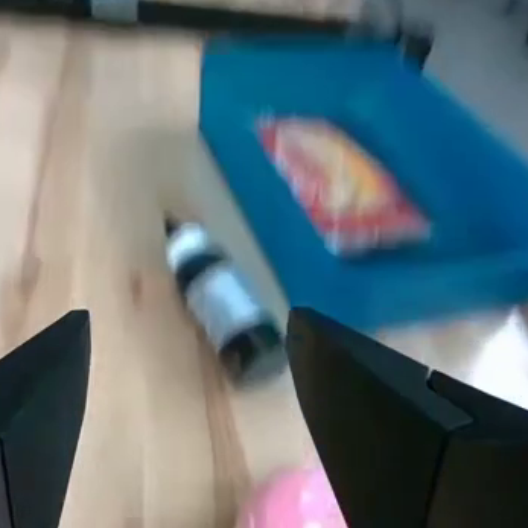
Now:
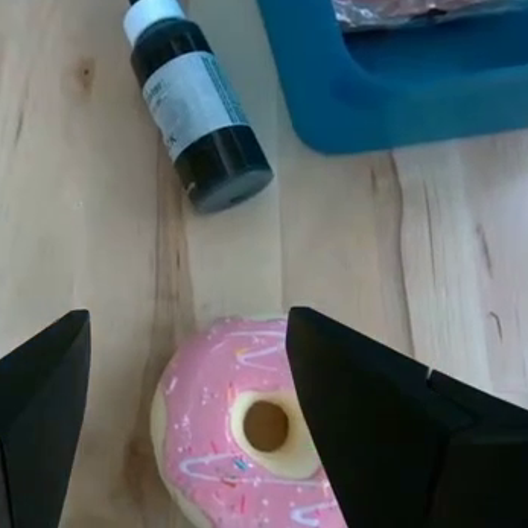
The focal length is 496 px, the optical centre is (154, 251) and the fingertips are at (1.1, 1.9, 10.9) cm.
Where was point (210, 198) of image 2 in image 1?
[250, 373]
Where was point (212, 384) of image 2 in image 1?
[281, 523]
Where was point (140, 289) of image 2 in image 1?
[199, 454]
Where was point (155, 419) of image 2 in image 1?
out of view
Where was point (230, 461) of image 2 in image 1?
out of view
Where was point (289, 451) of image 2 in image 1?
out of view
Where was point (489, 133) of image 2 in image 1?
[440, 317]
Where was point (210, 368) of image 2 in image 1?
[277, 509]
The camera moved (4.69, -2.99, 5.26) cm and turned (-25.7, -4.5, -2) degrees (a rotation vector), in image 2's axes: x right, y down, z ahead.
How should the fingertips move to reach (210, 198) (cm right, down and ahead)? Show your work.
In image 1: (250, 373)
Lens distortion: small
With the camera's turn undone = (250, 373) rotated by (25.7, 4.5, 2) degrees = (290, 151)
Parallax in x = 290 - 210 = 80 px
Pixels from centre = 290 - 154 = 136 px
Depth = (focal length * move right - pixels from centre * move ahead) / parallax = (496 * 4.69 - 136 * 5.26) / 80 = (2326.24 - 715.36) / 80 = 1610.88 / 80 = 20.1 cm
Right of the camera = (x - centre x) * depth / focal length = (210 - 154) * 20.1 / 496 = 2.3 cm
Down from the camera = (y - centre y) * depth / focal length = (198 - 251) * 20.1 / 496 = -2.1 cm
Offset = (right, down, depth) - fingertips = (2.3, -2.1, 20.1) - (1.1, 1.9, 10.9) = (1.2, -4.0, 9.2) cm
Between the fingers? no
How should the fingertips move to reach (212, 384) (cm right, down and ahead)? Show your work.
In image 1: (281, 523)
Lens distortion: small
With the camera's turn undone = (281, 523) rotated by (25.7, 4.5, 2) degrees = (300, 284)
Parallax in y = 284 - 384 = -100 px
Pixels from centre = 284 - 251 = 33 px
Depth = (focal length * move down - pixels from centre * move ahead) / parallax = (496 * (-2.99) - 33 * 5.26) / (-100) = (-1483.04 - 173.58) / (-100) = -1656.62 / (-100) = 16.6 cm
Right of the camera = (x - centre x) * depth / focal length = (212 - 154) * 16.6 / 496 = 1.9 cm
Down from the camera = (y - centre y) * depth / focal length = (384 - 251) * 16.6 / 496 = 4.5 cm
Offset = (right, down, depth) - fingertips = (1.9, 4.5, 16.6) - (1.1, 1.9, 10.9) = (0.8, 2.6, 5.7) cm
Between the fingers? no
